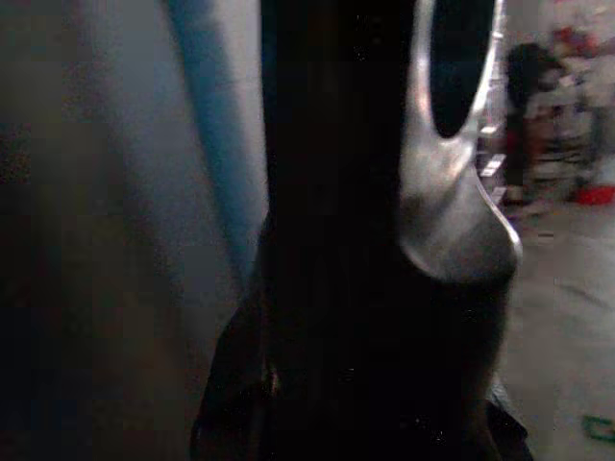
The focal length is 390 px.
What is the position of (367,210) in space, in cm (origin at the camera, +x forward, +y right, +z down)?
(6.6, 1.0, -0.3)

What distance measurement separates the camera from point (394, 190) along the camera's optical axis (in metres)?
0.065

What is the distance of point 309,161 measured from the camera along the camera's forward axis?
66 mm

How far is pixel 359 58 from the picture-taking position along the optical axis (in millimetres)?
59

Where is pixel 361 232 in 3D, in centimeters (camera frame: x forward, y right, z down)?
(6.4, 0.8, 0.0)

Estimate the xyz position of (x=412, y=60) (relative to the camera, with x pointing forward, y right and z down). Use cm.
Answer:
(6.1, 1.6, -2.7)

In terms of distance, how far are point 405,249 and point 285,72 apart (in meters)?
0.034

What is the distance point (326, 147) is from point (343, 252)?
0.017 m

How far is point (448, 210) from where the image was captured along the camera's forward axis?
67 mm

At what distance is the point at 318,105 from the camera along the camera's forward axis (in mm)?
62

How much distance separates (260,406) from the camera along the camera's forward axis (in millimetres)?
62

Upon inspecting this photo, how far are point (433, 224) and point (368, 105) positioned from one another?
2.3 centimetres

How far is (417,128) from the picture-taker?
62 mm

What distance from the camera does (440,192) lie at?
6.6 cm

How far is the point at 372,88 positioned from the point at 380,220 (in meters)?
0.021

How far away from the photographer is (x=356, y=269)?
0.204ft
